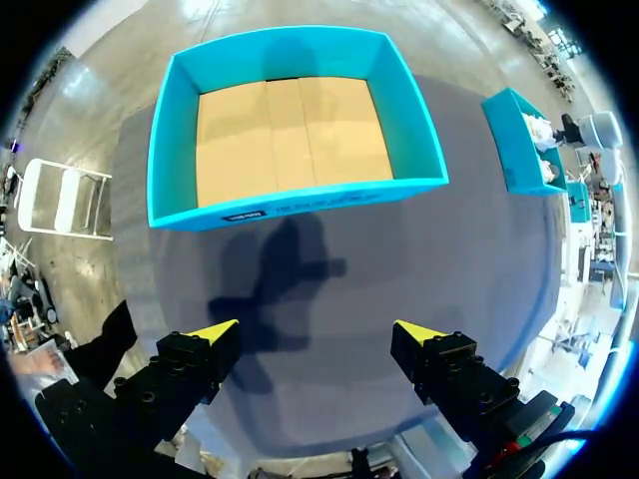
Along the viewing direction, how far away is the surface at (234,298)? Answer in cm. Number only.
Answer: 33.5
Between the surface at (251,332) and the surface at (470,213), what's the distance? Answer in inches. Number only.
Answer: 20.7
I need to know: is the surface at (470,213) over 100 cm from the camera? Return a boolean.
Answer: False
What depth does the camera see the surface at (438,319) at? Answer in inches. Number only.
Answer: 15.2
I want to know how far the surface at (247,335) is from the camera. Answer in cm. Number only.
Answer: 34.0
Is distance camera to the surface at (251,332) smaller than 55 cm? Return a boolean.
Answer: True
